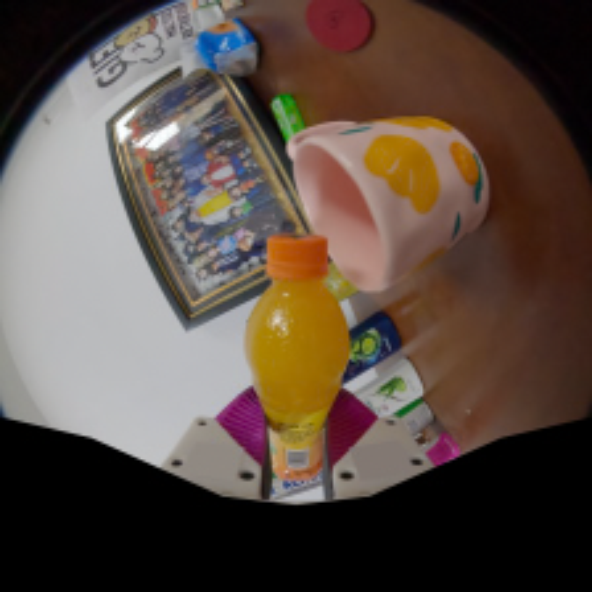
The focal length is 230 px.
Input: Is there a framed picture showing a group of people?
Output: Yes, there is a framed picture of a group of people.
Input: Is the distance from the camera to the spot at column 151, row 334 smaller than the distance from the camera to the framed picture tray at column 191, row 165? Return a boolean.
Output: false
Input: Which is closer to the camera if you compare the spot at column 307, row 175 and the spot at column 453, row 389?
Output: the spot at column 307, row 175
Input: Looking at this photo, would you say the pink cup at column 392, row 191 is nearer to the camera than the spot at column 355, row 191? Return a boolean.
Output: true
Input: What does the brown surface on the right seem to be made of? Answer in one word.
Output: Wood
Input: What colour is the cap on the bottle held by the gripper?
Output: The cap is orange.
